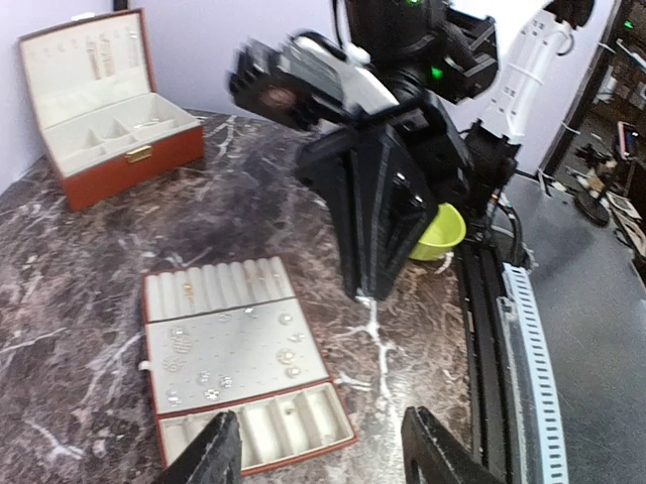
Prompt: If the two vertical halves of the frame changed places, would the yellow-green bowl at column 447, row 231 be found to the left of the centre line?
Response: yes

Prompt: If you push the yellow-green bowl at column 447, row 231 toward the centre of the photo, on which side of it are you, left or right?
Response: right

